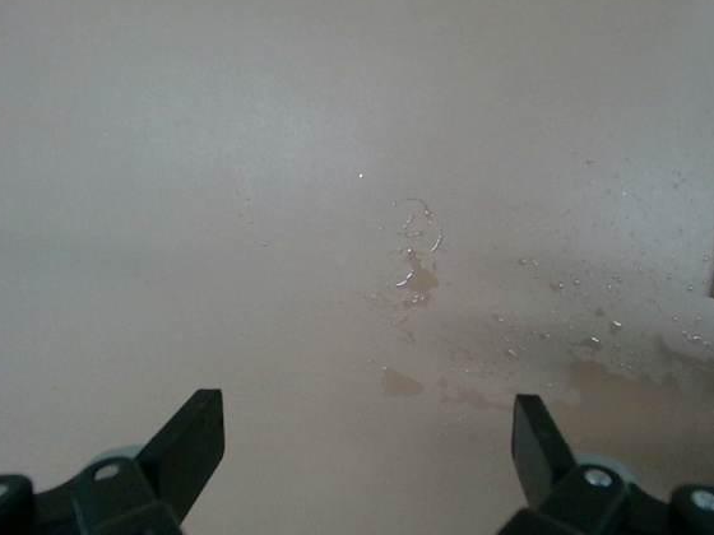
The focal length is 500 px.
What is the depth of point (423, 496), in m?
0.590
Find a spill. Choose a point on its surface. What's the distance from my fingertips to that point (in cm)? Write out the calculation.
Where the fingertips would meet: pixel (369, 421), depth ~ 16.4 cm
Spill: pixel (398, 385), depth ~ 58.1 cm
Forward = object depth - fingertip depth = 58.1 - 16.4 = 41.7 cm
Right of the fingertips ~ 0.8 cm
Down from the fingertips ~ 11.5 cm
Distance = sqrt(forward**2 + right**2 + down**2) = sqrt(41.7**2 + 0.8**2 + 11.5**2) = 43.3 cm
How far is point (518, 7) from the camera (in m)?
0.547
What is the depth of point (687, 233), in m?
0.557
